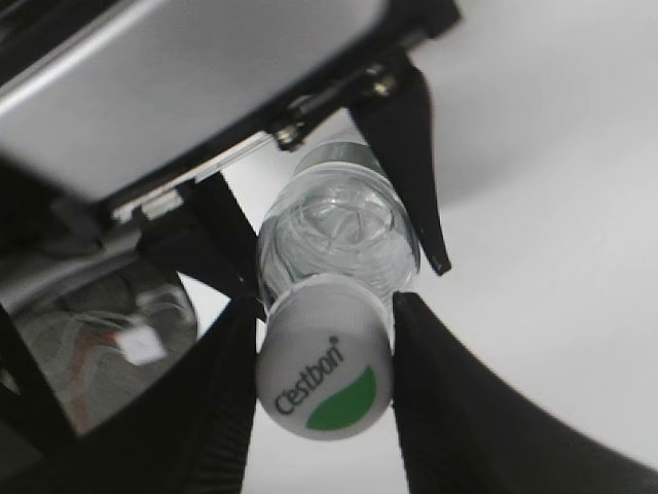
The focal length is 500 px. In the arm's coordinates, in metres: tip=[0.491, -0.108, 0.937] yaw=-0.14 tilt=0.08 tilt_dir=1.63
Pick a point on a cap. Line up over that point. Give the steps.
Cap: at (326, 373)
Spot straight below the gripper: (326, 334)
Gap right in the picture ≈ 0.000 m
Gap up in the picture ≈ 0.001 m
Picture right, in the arm's axes = (cos(yaw), sin(yaw)) = (cos(-0.14), sin(-0.14)) = (0.990, -0.140)
Picture up, in the arm's axes = (-sin(yaw), cos(yaw)) = (0.140, 0.990)
Move = gap right × picture right + gap up × picture up = 0.000 × (0.990, -0.140) + 0.001 × (0.140, 0.990) = (0.000, 0.001) m
Goal = tip + move = (0.491, -0.108) + (0.000, 0.001) = (0.491, -0.107) m
Length of the move = √(0.000² + 0.001²) = 0.001 m
Lined up before the move (within 0.02 m)? 0.001 < 0.02, so yes
